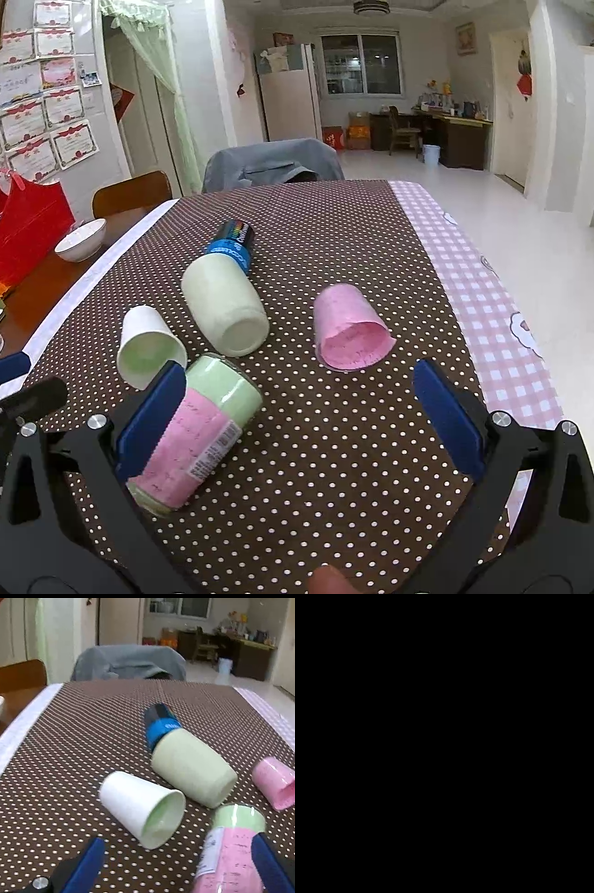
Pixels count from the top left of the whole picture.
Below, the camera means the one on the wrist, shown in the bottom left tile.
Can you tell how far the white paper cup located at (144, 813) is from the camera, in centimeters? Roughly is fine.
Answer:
Depth: 22 centimeters.
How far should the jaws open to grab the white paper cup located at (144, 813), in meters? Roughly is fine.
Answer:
0.06 meters
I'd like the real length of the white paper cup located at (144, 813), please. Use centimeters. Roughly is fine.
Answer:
About 11 centimeters, I think.
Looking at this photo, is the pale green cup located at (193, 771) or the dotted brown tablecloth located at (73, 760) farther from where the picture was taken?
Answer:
the dotted brown tablecloth
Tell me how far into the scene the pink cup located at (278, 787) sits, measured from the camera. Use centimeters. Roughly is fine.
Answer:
Approximately 30 centimeters.
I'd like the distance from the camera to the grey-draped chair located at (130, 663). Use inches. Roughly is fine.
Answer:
Somewhere near 34 inches.
